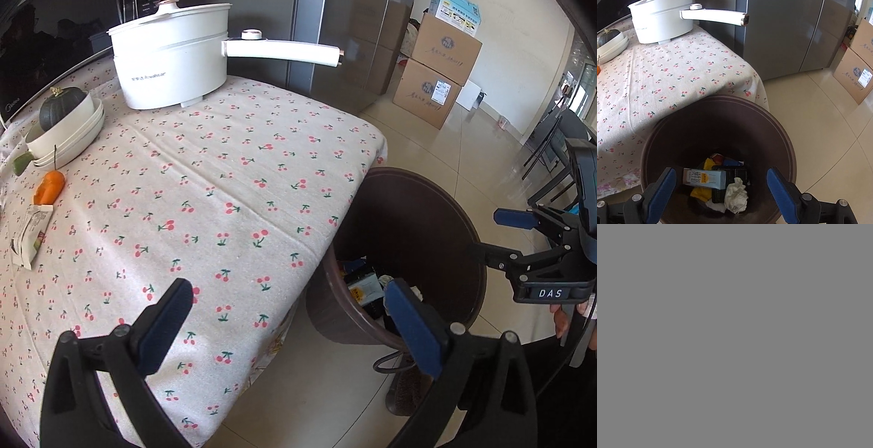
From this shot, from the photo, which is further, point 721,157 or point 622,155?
point 721,157

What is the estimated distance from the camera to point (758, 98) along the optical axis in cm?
33.1

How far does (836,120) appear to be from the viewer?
641 millimetres

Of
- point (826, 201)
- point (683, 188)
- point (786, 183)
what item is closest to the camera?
point (786, 183)

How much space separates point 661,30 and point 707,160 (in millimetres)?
438

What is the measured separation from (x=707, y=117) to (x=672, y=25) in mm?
328

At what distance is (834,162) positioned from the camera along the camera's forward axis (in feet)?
1.631

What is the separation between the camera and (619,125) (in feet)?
0.589

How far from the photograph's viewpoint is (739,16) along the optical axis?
292 mm

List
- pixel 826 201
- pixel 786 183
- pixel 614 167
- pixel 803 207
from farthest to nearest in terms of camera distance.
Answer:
pixel 826 201 → pixel 614 167 → pixel 786 183 → pixel 803 207

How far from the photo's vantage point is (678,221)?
6.21 inches

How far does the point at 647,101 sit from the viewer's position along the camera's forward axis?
21.5 cm

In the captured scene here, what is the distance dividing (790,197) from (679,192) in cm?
32.0

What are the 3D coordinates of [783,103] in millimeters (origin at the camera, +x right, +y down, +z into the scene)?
(233, -45, 654)

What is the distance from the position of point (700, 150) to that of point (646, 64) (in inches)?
11.54

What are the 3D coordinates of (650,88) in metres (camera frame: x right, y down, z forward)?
(-0.166, -0.052, 0.239)

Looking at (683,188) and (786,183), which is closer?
(786,183)

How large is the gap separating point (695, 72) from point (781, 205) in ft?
0.878

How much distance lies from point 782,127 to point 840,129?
0.627m

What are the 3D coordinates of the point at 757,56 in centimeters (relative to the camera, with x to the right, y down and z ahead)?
(9.3, -22.6, 53.0)

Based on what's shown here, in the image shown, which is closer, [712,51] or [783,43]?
[712,51]

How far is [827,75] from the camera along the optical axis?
890 millimetres

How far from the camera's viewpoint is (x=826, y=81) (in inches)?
32.91
